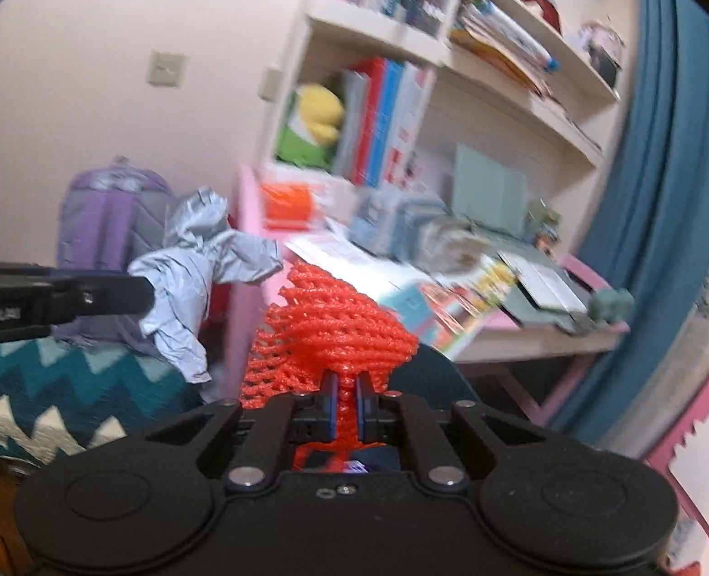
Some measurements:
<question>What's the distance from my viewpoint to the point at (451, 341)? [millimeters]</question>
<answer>Approximately 424 millimetres.</answer>
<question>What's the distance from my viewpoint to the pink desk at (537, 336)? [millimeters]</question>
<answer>Approximately 606 millimetres.</answer>
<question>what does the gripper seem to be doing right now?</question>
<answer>It seems to be gripping and holding up a piece of red netting.</answer>
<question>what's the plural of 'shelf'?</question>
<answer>The plural of 'shelf' is 'shelves'.</answer>
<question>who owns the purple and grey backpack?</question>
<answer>I can't tell who owns the backpack from a photo.</answer>
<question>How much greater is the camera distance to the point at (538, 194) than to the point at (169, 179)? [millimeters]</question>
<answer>Approximately 384 millimetres.</answer>
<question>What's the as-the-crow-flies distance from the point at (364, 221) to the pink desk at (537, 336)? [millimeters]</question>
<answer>Approximately 412 millimetres.</answer>
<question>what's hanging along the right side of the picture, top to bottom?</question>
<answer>A blue curtain</answer>
